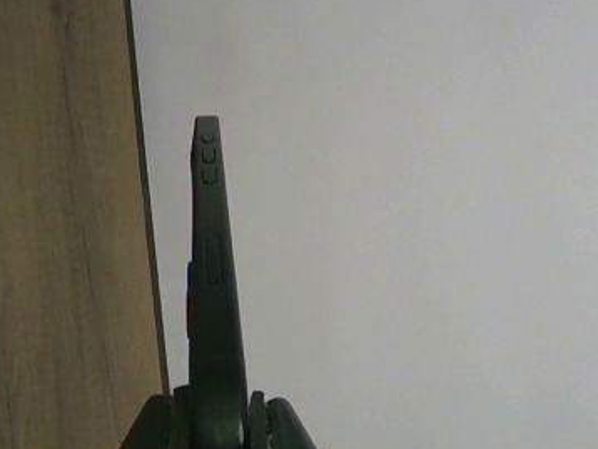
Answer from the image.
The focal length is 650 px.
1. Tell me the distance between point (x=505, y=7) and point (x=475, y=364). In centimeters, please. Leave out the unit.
25.4
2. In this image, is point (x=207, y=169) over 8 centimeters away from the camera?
yes
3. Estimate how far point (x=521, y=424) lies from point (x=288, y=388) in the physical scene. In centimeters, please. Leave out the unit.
17.0
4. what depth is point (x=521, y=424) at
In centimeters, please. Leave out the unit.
47.4
